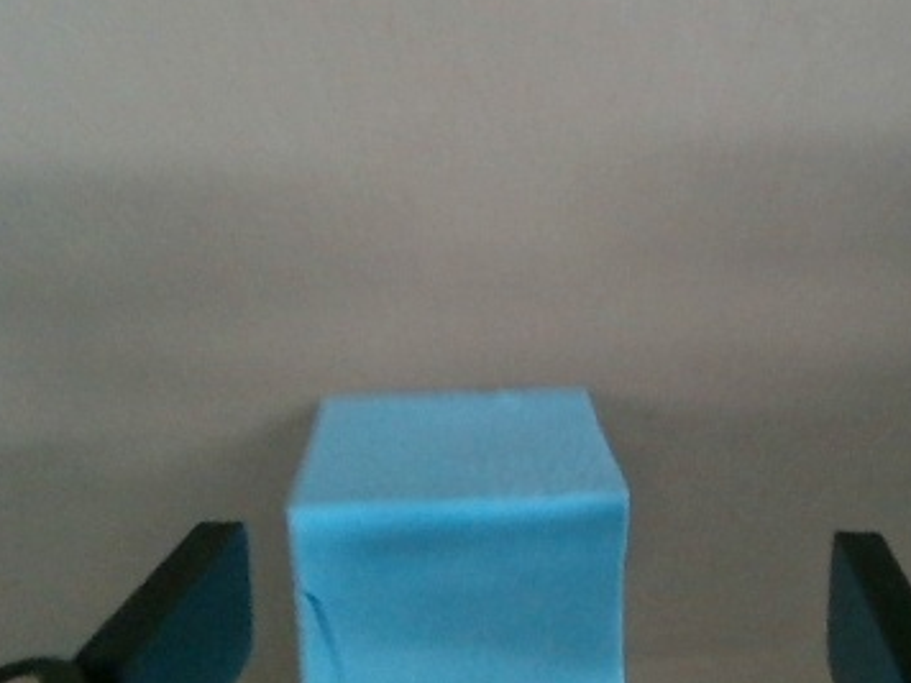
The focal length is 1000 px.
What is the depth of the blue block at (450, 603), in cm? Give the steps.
Actual size ≈ 5.4 cm
Endpoints: (298, 610), (620, 596)
Size in the image = √((620 - 298)² + (610 - 596)²) = 322 px
Distance from the camera = focal length × actual size / size in the image = 1000 × 5.4 / 322 = 16.8 cm
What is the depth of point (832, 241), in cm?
23.6
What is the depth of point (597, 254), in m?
0.227
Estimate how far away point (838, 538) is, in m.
0.147
